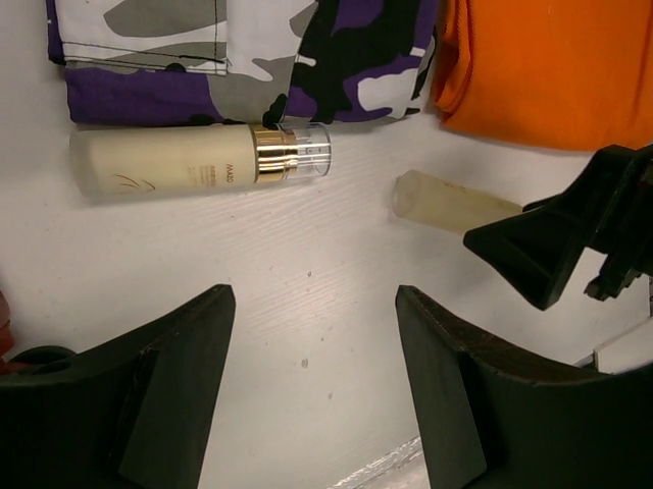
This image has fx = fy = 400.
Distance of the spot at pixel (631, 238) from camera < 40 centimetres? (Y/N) Y
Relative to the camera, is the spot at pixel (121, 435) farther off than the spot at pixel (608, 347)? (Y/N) N
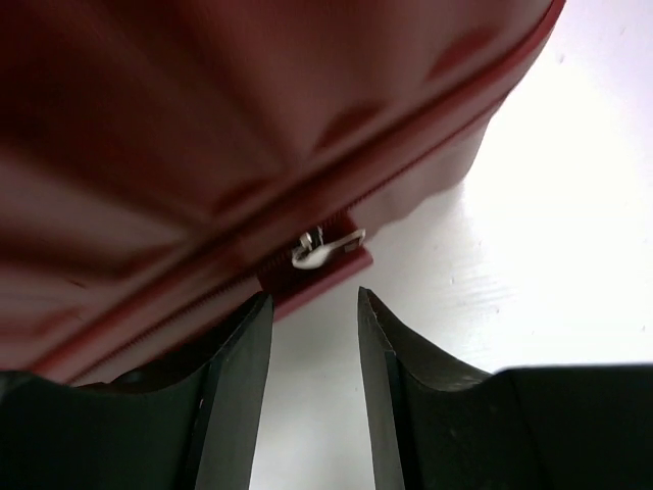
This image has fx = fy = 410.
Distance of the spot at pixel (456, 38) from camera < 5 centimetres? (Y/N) N
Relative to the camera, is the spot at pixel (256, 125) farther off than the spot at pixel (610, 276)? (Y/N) N
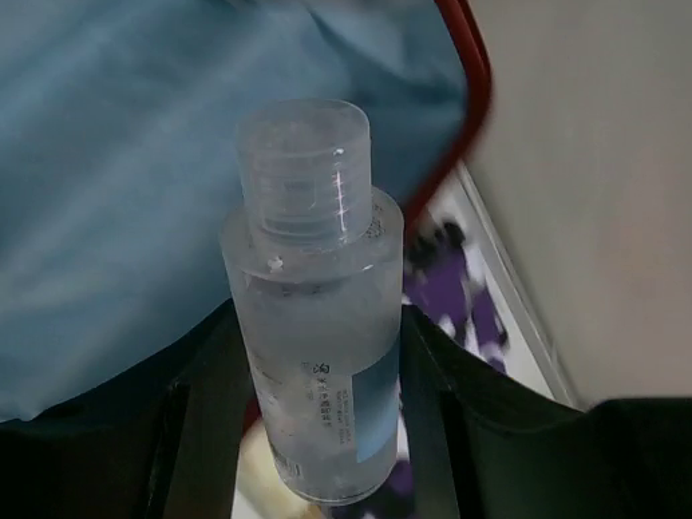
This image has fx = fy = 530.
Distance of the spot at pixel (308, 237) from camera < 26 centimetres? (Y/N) Y
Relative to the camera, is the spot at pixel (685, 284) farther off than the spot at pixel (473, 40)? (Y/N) Y
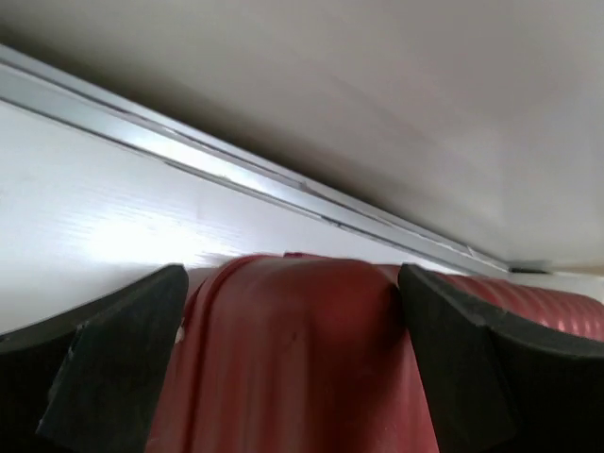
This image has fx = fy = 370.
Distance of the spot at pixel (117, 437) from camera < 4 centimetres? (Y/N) N
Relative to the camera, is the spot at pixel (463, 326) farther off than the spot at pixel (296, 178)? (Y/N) N
